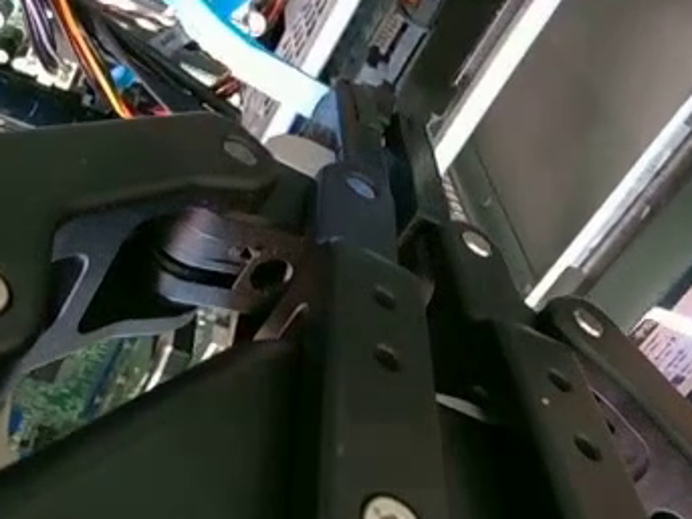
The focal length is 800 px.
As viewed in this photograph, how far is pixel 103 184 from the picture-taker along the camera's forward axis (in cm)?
9.1

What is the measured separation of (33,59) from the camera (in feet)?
0.970

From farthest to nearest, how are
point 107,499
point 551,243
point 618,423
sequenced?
point 551,243 > point 618,423 > point 107,499

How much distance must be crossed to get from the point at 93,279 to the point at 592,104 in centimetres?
20.1

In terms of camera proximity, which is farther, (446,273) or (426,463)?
(446,273)

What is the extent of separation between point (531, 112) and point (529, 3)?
0.115 meters

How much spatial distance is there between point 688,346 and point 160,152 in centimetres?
41.6

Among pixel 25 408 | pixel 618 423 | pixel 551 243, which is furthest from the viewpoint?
pixel 25 408

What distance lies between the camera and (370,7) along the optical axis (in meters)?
0.184

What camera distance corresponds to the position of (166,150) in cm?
10.3

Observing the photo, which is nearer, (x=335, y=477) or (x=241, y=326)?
(x=335, y=477)

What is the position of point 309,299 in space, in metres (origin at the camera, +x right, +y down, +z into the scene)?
(-0.004, 0.005, 0.095)

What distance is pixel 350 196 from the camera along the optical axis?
11.7cm

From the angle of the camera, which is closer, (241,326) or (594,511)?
(594,511)

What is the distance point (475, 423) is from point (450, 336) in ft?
0.062

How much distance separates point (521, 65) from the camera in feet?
1.020

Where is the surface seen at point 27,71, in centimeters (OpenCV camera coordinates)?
(-12.6, -7.4, 30.4)

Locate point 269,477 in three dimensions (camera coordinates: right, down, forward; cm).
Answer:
(-0.7, 2.0, 7.4)

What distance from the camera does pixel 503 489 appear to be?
8.6cm

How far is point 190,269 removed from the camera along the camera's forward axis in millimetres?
108

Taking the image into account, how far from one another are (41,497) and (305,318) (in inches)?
1.53

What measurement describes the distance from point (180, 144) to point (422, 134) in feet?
0.194

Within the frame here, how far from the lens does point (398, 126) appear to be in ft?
0.492
